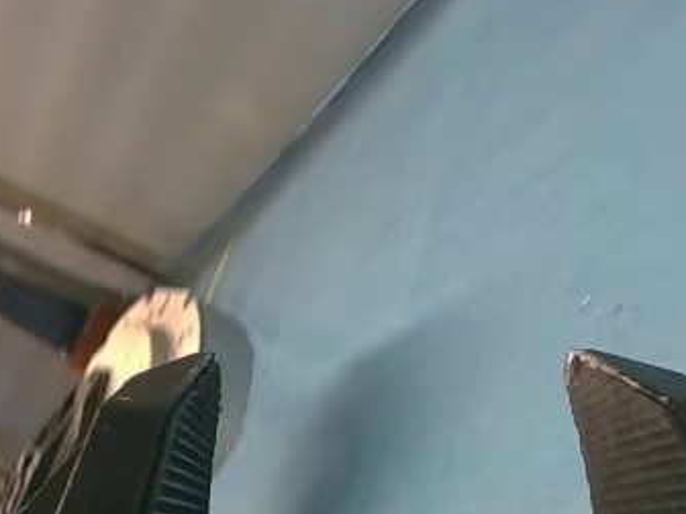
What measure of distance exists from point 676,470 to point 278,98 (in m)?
0.762

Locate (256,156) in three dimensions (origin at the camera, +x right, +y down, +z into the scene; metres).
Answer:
(-0.094, -0.108, 0.877)

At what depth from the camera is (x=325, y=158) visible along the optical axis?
0.714m

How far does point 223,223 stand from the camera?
3.251ft

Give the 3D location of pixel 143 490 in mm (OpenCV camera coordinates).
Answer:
(-17, 20, 69)

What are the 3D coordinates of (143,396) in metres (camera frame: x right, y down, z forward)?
(-0.021, 0.015, 0.084)

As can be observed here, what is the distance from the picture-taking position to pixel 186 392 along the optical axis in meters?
0.085

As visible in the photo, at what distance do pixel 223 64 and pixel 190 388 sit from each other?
2.440 feet

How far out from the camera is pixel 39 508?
0.069 metres

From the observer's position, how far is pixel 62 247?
111.9 cm

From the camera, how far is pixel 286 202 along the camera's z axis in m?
0.754

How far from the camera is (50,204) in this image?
41.26 inches

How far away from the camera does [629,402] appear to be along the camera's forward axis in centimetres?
8.8

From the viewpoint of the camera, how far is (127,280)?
3.762 ft
